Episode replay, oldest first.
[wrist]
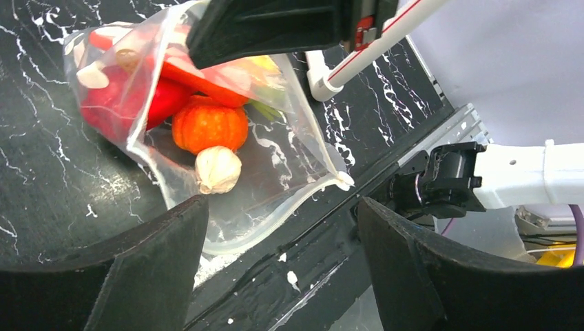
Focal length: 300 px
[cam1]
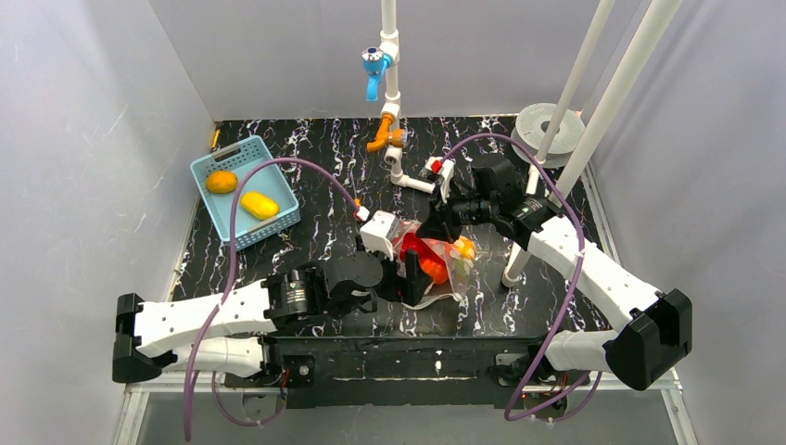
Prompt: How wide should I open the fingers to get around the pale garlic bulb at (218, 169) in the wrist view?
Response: 4.3 cm

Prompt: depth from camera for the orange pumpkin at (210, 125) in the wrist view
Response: 29.4 cm

